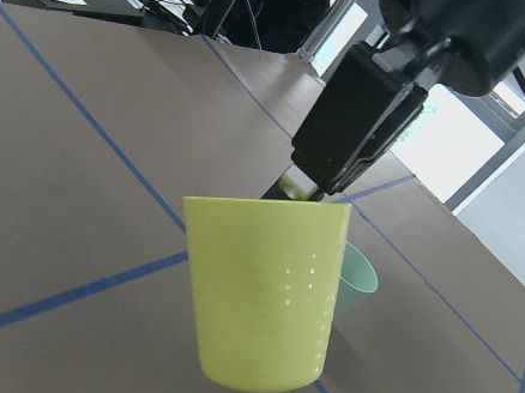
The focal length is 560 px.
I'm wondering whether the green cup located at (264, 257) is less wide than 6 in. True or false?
True.

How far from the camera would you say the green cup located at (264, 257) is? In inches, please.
The range from the camera to the green cup located at (264, 257) is 9.2 in.

